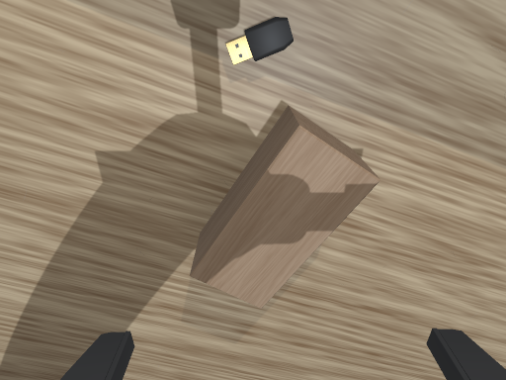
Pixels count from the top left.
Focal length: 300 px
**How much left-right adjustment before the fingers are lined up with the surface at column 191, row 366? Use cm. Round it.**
Left: 7 cm.

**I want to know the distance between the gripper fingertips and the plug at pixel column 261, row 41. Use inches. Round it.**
6 in.

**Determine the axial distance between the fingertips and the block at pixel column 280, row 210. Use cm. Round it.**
7 cm.

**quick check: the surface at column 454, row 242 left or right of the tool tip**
Right.

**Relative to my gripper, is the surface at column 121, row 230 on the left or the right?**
Left.

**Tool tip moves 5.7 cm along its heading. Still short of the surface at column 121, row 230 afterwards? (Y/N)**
Y.

